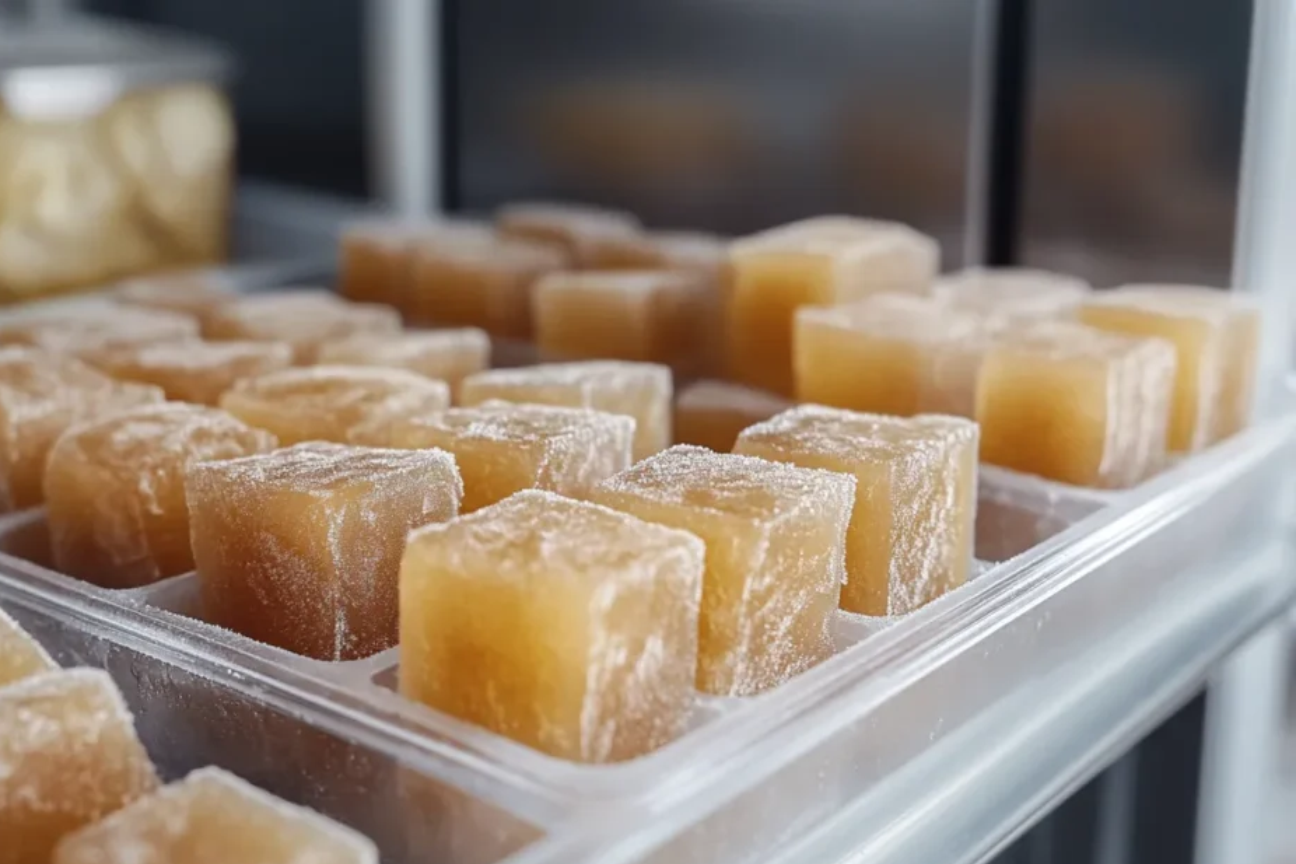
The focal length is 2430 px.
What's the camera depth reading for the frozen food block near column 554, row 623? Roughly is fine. The frozen food block near column 554, row 623 sits about 31 cm away.
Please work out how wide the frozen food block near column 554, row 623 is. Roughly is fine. About 3 cm across.
